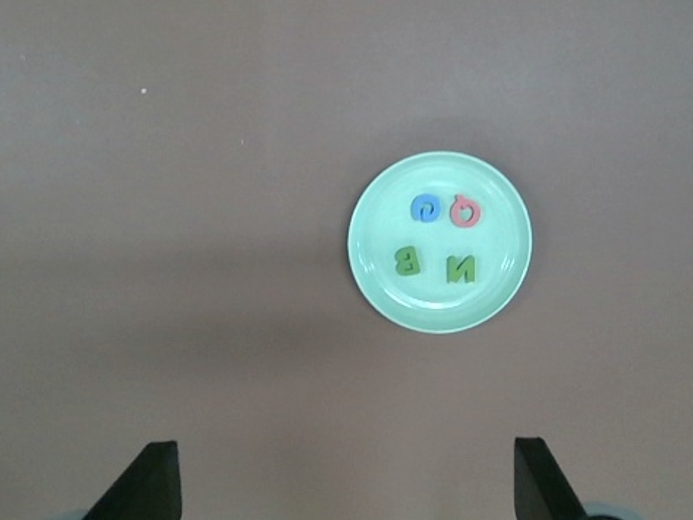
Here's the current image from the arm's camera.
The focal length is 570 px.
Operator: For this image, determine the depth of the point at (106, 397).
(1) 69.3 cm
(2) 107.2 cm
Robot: (1) 69.3 cm
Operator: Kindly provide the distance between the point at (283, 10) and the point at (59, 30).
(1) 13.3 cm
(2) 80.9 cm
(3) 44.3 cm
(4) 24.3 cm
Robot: (4) 24.3 cm
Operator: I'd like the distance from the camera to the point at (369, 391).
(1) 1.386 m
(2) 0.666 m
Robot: (2) 0.666 m
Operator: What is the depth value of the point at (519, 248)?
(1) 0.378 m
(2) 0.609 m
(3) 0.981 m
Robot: (2) 0.609 m
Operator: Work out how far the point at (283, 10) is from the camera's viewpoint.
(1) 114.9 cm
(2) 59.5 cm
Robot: (2) 59.5 cm
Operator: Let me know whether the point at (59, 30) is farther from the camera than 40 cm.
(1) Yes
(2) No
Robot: (1) Yes
